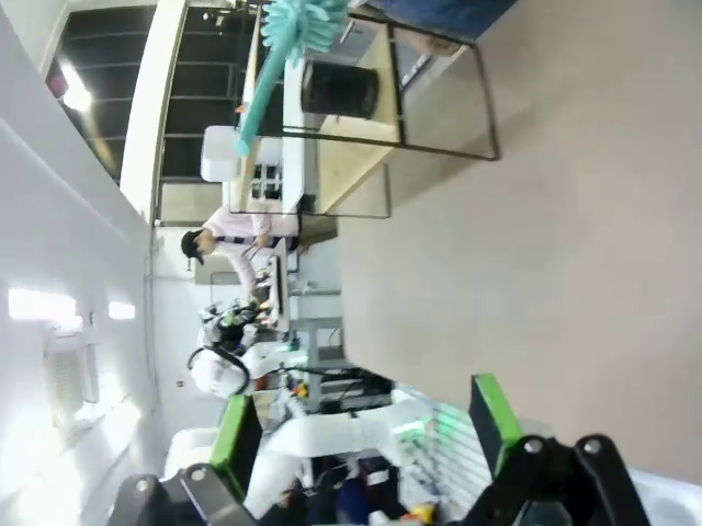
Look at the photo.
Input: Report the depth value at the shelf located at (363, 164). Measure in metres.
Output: In this image, the depth of the shelf located at (363, 164) is roughly 0.60 m.
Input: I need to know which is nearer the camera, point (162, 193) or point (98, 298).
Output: Between point (162, 193) and point (98, 298), the lens is nearest to point (98, 298).
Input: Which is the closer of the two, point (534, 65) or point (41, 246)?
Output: Of point (534, 65) and point (41, 246), nearest the camera position is point (534, 65).
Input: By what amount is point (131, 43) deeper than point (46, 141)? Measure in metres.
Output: Subtracting the depth of point (46, 141) from that of point (131, 43) gives 3.01 m.
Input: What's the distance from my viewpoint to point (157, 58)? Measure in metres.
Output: The distance between the camera and point (157, 58) comes out to 5.21 m.
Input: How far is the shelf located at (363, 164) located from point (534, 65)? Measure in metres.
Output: The distance from the shelf located at (363, 164) to point (534, 65) is 0.30 m.
